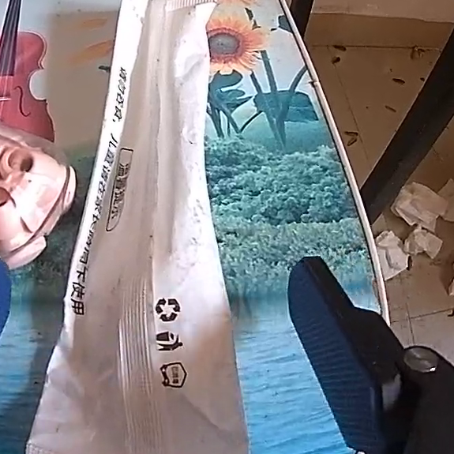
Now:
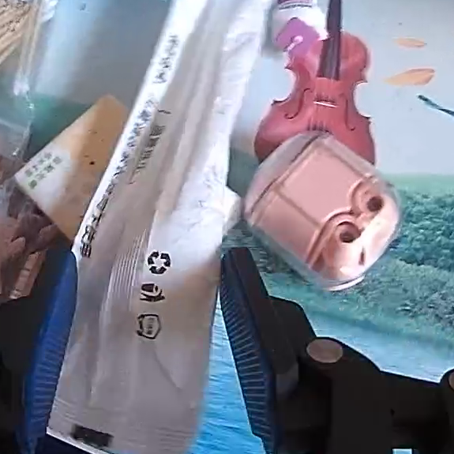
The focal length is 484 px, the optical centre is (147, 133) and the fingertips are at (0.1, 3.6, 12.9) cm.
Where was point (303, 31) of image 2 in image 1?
out of view
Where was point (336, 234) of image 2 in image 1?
out of view
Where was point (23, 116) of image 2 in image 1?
out of view
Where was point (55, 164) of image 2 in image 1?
out of view
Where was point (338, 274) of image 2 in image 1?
[1, 246]
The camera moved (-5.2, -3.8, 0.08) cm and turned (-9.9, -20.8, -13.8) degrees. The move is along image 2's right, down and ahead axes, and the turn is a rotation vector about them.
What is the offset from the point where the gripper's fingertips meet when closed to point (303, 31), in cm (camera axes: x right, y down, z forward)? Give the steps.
Match in image 1: out of view, so can't triangulate
Estimated depth: about 18.0 cm
Right of the camera: about 6.1 cm
Down from the camera: about -4.0 cm
From the fingertips = (right, down, depth) - fingertips = (6.1, -4.0, 18.0) - (0.1, 3.6, 12.9) = (6.0, -7.6, 5.1) cm
Between the fingers? no
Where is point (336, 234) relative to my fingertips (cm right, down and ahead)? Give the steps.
Match in image 1: out of view, so can't triangulate
Estimated depth: about 13.1 cm
Right of the camera: about 5.5 cm
Down from the camera: about 3.0 cm
From the fingertips = (right, down, depth) - fingertips = (5.5, 3.0, 13.1) - (0.1, 3.6, 12.9) = (5.4, -0.6, 0.2) cm
Between the fingers? no
